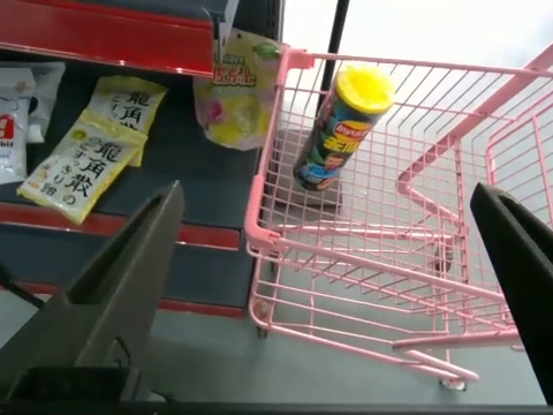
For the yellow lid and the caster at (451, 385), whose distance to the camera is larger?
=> The caster is further.
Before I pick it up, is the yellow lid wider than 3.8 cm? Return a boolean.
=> True
